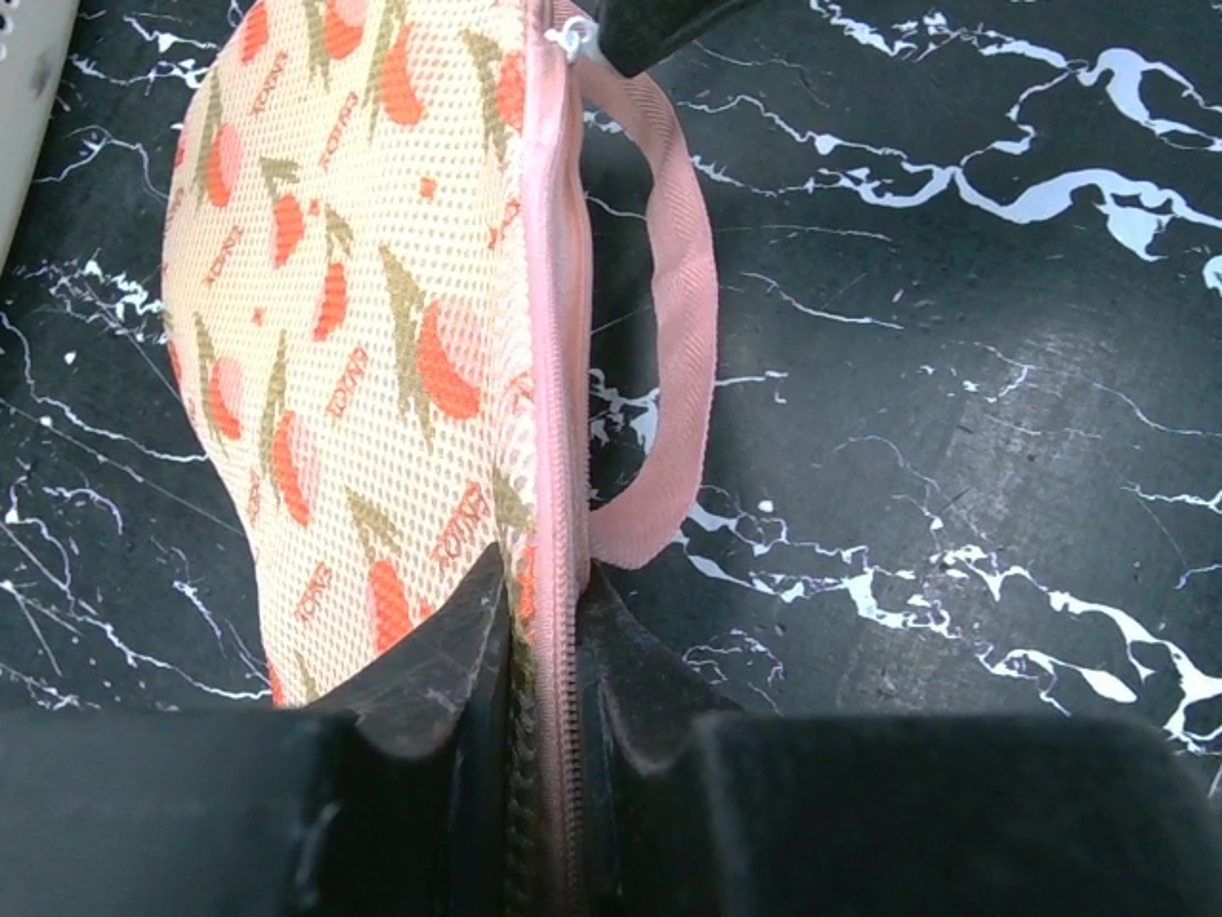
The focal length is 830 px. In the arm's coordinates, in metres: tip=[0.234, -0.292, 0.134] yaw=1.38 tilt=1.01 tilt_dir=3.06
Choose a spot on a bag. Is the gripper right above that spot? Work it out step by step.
Bag: at (380, 224)
Spot straight below the gripper: (618, 571)
Gap right in the image: about -0.047 m
Gap up in the image: about 0.084 m
Image right, in the arm's axes = (cos(yaw), sin(yaw)) = (cos(1.38), sin(1.38)) = (0.190, 0.982)
Image up, in the arm's axes = (-sin(yaw), cos(yaw)) = (-0.982, 0.190)
Move = gap right * image right + gap up * image up = -0.047 * (0.190, 0.982) + 0.084 * (-0.982, 0.190) = (-0.091, -0.030) m
Goal = tip + move = (0.234, -0.292) + (-0.091, -0.030) = (0.143, -0.322) m
Distance to move = sqrt((-0.091)^2 + (-0.030)^2) = 0.096 m
Lined up (within 0.02 m)? 0.096 >= 0.02, so no
